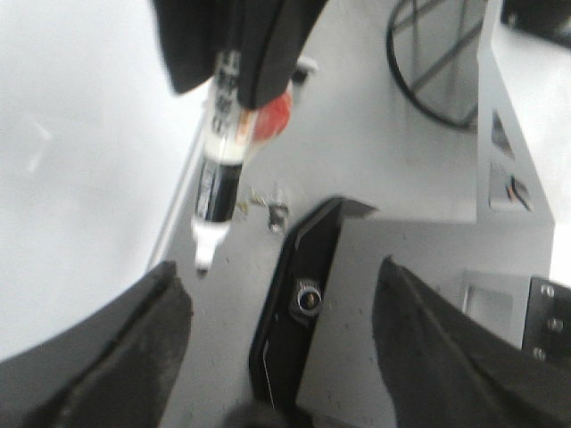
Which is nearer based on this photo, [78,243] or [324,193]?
[78,243]

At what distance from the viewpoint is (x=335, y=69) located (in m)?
1.276

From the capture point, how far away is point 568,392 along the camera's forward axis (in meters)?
0.064

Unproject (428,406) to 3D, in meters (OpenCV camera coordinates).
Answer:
(0.029, 0.043, 0.090)

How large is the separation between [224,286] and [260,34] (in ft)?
3.219

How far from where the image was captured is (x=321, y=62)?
1270 mm

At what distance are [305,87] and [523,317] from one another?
0.976 metres

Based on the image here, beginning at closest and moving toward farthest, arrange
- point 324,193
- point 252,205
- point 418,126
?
point 252,205 → point 324,193 → point 418,126

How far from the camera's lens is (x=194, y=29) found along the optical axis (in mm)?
113

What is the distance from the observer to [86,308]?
12.30 inches

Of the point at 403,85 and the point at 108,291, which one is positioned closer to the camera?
the point at 108,291

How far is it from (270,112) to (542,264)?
1.571 ft

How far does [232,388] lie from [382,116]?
32.44 inches

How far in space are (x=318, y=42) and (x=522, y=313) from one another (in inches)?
41.97

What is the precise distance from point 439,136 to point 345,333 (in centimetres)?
73.6

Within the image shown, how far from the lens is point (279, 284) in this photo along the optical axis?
1.029 m

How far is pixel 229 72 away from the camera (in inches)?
4.79

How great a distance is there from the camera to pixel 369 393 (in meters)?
0.666

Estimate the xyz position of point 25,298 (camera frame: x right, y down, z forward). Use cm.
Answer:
(-17.8, 7.1, 30.1)

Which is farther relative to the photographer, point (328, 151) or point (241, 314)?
point (328, 151)

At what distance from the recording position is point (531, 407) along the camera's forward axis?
62mm

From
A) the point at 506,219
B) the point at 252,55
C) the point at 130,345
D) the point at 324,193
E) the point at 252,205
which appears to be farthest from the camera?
the point at 324,193

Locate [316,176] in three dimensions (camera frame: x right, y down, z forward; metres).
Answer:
(0.082, -0.049, 1.187)
